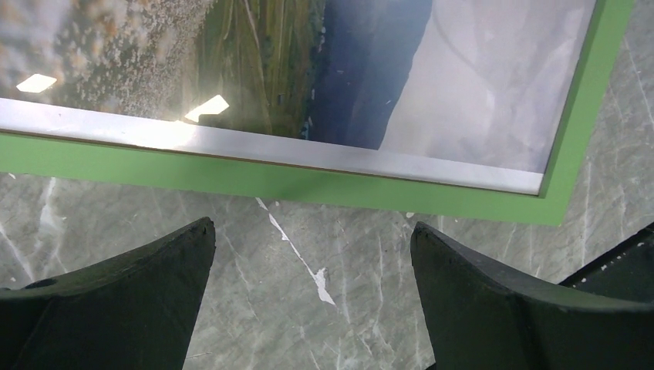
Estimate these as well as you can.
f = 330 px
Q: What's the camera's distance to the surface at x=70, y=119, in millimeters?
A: 181
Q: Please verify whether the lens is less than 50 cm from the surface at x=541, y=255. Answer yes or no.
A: Yes
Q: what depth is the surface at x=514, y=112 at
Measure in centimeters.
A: 23
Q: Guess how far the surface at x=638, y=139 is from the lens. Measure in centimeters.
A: 26
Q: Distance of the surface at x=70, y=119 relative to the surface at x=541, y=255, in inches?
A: 14
